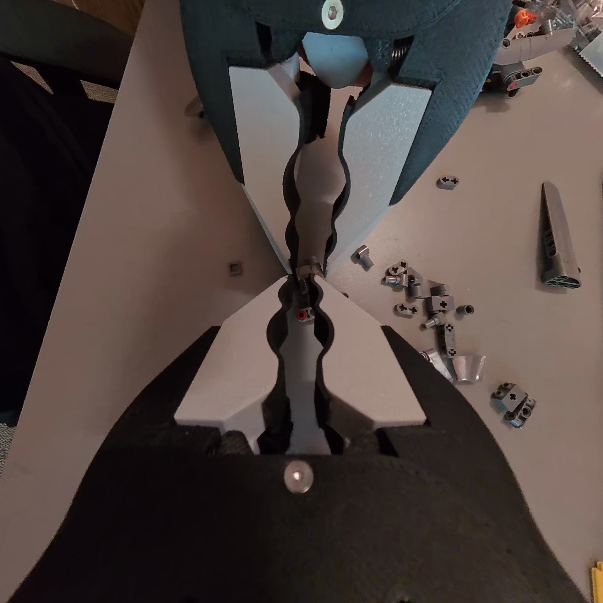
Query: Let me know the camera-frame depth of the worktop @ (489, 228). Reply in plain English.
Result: The worktop @ (489, 228) is at a depth of 193 millimeters.
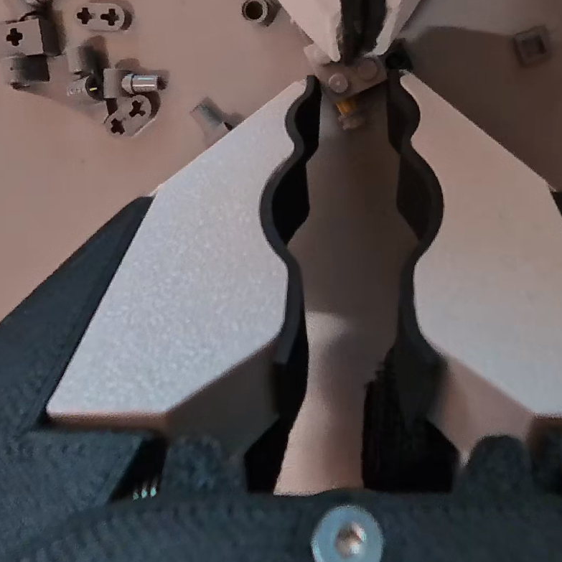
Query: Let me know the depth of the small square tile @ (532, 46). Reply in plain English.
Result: The small square tile @ (532, 46) is at a depth of 134 millimeters.
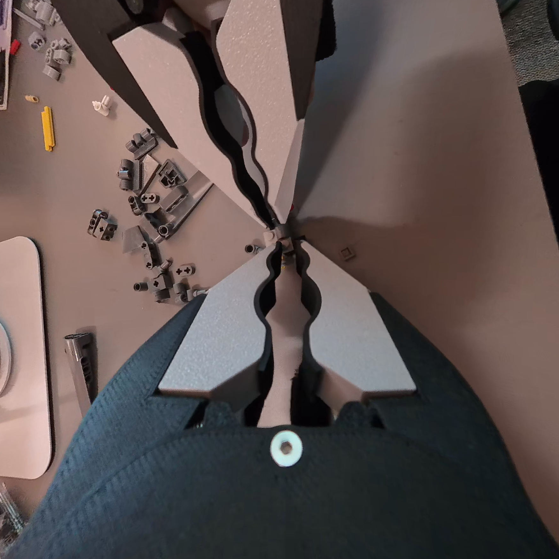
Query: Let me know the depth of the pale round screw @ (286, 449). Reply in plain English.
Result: The pale round screw @ (286, 449) is at a depth of 53 millimeters.
